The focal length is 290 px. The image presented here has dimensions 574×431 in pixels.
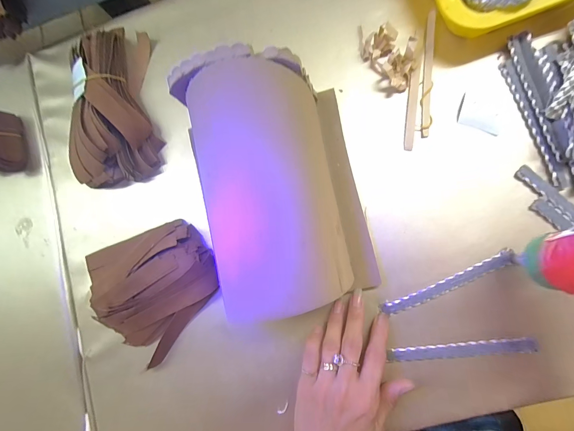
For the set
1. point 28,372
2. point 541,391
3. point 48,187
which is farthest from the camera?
point 28,372

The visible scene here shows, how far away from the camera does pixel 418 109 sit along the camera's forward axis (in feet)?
0.978

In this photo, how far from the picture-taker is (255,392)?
0.981ft

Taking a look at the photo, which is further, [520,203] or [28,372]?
[28,372]

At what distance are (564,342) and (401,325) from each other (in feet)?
0.435

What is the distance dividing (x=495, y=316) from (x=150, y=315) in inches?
13.30

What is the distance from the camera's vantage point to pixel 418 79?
0.301 metres

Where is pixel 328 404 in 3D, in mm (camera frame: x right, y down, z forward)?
(35, 160, 246)

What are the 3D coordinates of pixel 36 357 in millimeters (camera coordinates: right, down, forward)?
(-463, 262, 537)

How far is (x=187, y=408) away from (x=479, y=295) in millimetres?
324

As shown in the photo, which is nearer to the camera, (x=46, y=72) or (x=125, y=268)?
(x=125, y=268)

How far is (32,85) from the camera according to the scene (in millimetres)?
358

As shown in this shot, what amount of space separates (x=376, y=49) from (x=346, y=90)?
0.050 m

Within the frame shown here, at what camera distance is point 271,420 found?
0.292 m

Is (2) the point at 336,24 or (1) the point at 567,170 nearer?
(1) the point at 567,170

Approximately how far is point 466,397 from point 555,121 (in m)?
0.271

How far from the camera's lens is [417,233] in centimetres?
29.0

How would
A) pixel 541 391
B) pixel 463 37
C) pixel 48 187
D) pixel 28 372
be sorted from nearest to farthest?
1. pixel 541 391
2. pixel 463 37
3. pixel 48 187
4. pixel 28 372

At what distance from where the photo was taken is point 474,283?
28.5 centimetres

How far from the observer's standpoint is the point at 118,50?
13.02 inches

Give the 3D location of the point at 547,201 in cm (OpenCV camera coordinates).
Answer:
(24.3, -1.3, 27.1)

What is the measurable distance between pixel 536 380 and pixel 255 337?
0.848ft

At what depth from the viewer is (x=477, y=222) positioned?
0.283 m
